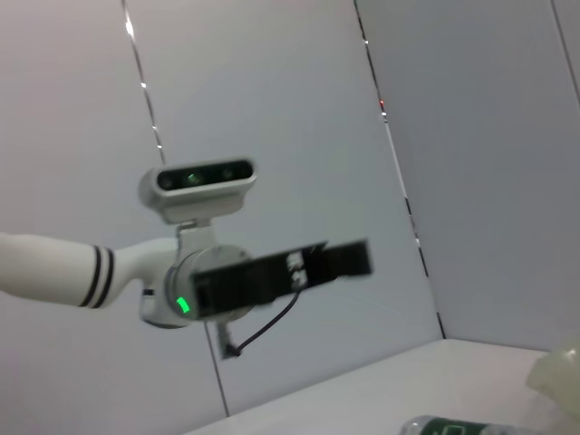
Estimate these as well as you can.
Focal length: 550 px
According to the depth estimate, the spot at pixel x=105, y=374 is 0.814 m from the camera.
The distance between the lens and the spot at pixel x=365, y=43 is 0.998 m.
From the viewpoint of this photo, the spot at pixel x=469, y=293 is 0.888 m away.
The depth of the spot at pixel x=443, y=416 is 0.634 m.
